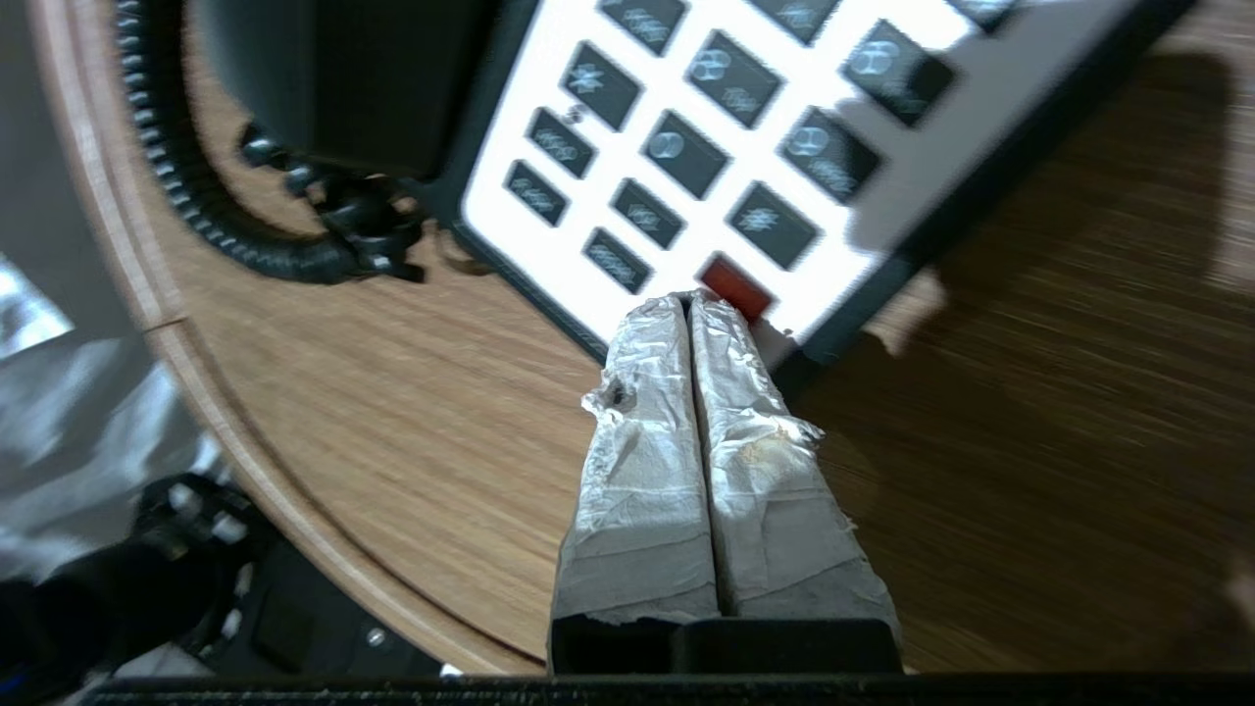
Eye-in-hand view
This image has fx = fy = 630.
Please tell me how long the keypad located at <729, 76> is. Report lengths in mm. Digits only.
14
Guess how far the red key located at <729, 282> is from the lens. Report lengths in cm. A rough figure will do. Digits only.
12
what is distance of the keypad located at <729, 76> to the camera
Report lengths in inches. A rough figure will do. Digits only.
4
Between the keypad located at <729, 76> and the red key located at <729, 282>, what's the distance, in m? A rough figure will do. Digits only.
0.04
